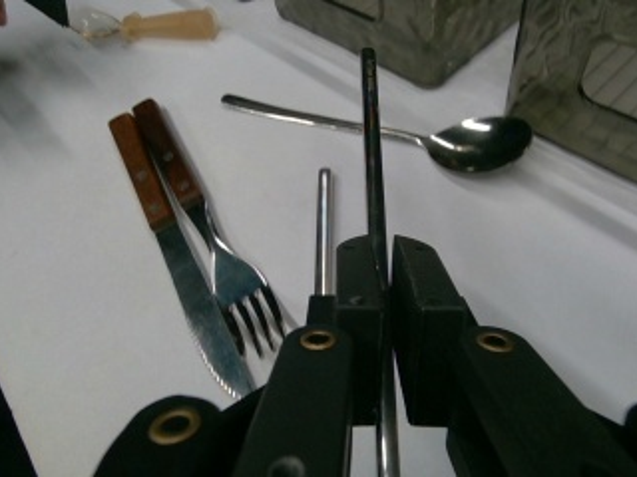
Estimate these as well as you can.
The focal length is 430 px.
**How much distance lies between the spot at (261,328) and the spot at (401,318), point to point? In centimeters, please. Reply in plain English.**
The distance separating the spot at (261,328) and the spot at (401,318) is roughly 11.4 cm.

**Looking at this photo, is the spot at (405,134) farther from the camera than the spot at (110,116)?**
nope

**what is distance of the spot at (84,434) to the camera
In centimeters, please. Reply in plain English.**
From where the picture was taken, the spot at (84,434) is about 18.0 cm away.

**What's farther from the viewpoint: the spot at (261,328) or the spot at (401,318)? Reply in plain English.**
As for the spot at (261,328) and the spot at (401,318), the farther away is the spot at (261,328).

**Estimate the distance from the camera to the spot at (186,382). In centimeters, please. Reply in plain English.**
From the viewpoint of this photo, the spot at (186,382) is 18.2 cm away.

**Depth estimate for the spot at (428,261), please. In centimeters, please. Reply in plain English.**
From where the picture was taken, the spot at (428,261) is about 8.7 cm away.

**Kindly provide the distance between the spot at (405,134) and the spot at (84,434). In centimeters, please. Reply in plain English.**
distance from the spot at (405,134) to the spot at (84,434) is roughly 20.2 cm

